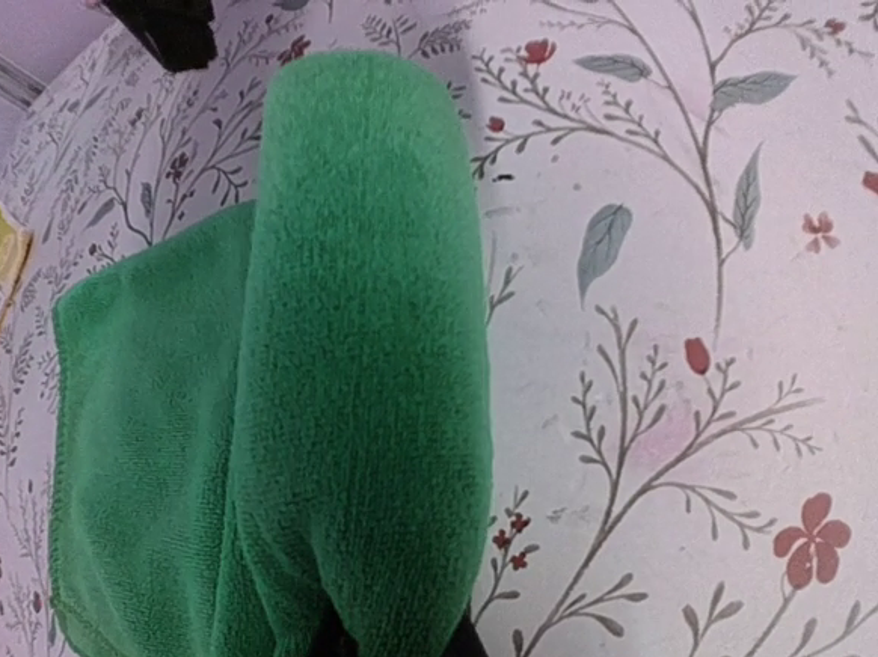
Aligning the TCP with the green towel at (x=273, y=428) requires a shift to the left.
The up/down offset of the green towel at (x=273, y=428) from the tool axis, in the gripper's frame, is 4.2 centimeters up.
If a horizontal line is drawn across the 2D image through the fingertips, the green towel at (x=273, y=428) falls above it.
